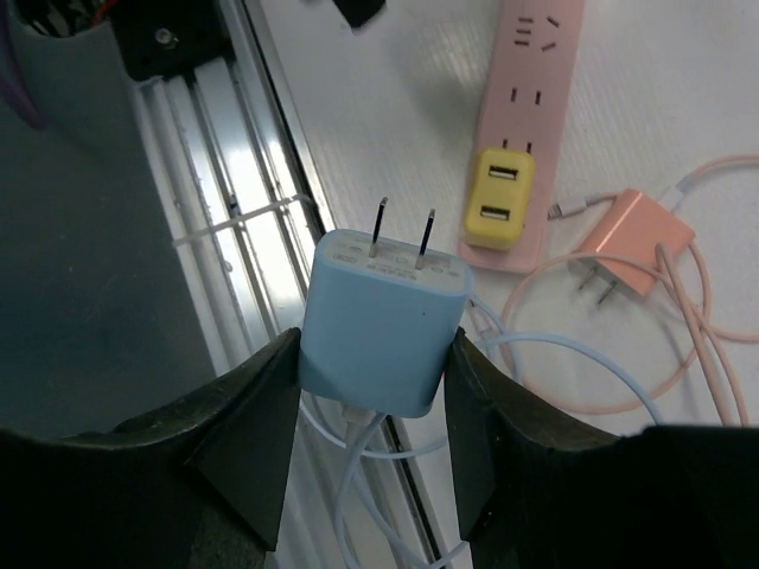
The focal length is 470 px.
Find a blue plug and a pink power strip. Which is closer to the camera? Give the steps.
Blue plug: pixel (386, 302), depth ≈ 11.8 cm
Pink power strip: pixel (525, 101), depth ≈ 24.6 cm
Comparison: 11.8 < 24.6
Closer: blue plug
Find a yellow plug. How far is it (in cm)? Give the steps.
Position in the image: (502, 184)
Opposite edges: (470, 193), (526, 204)
Span in pixels = √((526 - 470)² + (204 - 193)²) = 57 px
True span ≈ 2.4 cm
Depth = focal length · true span / span in pixels = 470 · 2.4 / 57 = 19.8 cm
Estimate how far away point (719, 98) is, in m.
0.258
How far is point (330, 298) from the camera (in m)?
0.119
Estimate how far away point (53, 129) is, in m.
0.313
